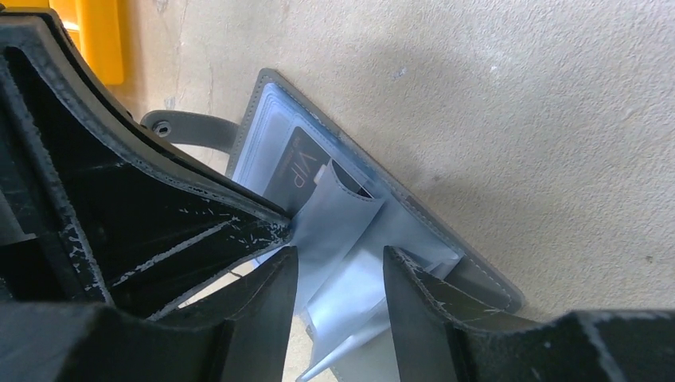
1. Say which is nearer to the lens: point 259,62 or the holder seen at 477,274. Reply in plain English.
The holder seen at 477,274, I think.
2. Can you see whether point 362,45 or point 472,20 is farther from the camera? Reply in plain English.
I think point 362,45.
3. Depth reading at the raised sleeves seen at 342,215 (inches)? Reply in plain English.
I'd estimate 5.9 inches.
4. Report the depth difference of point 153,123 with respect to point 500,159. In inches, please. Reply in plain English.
2.2 inches more distance.
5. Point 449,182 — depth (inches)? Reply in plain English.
I'd say 5.3 inches.
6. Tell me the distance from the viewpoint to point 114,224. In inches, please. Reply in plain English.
4.4 inches.
